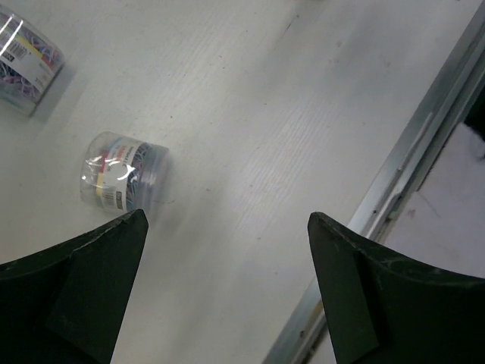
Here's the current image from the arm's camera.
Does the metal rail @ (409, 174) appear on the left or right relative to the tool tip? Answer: right
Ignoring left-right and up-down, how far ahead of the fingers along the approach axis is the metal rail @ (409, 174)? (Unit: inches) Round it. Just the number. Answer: 5
